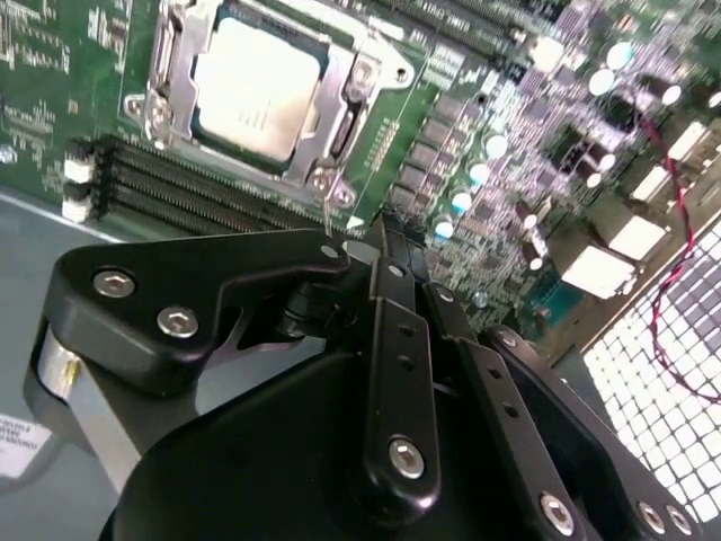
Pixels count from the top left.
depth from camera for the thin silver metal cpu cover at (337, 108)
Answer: around 0.171 meters
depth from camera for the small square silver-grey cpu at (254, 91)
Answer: around 0.168 meters
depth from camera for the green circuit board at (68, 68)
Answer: around 0.177 meters
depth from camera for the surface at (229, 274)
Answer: around 0.087 meters
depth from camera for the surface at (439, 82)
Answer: around 0.168 meters
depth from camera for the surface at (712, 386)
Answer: around 0.133 meters
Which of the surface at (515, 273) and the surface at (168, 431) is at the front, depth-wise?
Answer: the surface at (168, 431)
